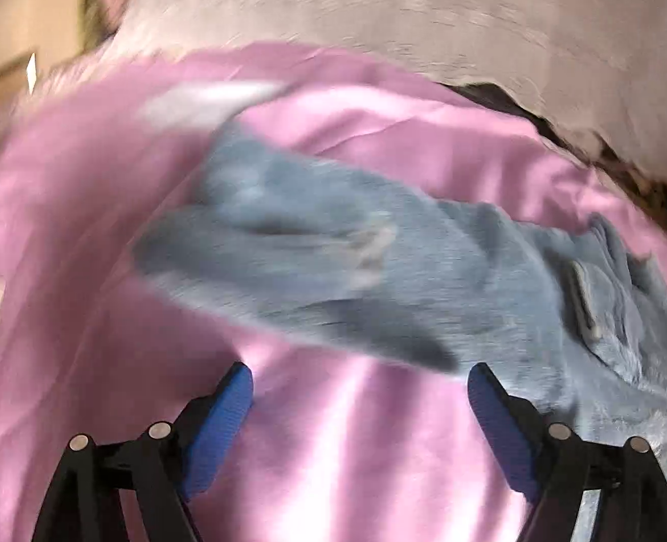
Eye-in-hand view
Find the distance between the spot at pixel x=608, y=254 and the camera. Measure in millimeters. About 222 mm.
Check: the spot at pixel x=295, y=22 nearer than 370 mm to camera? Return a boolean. False
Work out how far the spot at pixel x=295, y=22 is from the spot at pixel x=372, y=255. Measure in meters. About 0.634 m.
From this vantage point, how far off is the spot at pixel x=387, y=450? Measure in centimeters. About 11.2 cm.
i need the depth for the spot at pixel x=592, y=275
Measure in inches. About 7.0 in.
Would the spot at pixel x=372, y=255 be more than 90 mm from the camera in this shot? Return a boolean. True
